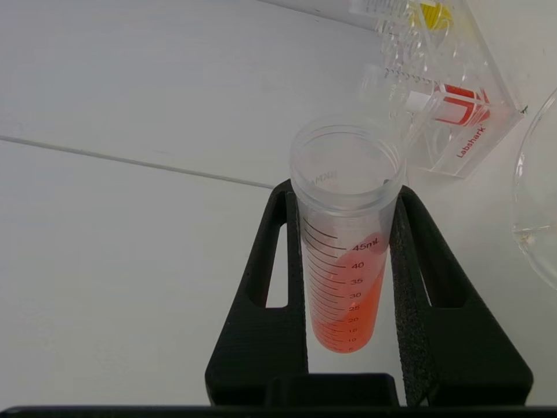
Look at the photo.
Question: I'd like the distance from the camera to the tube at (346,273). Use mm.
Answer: ~125 mm

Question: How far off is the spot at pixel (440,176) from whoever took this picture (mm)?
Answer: ~399 mm

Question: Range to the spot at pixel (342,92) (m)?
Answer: ~0.513 m

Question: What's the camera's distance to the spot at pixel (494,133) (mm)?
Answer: ~295 mm

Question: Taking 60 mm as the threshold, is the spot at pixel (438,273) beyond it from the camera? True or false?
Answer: true

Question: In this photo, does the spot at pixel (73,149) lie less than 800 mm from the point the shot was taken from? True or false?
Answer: true

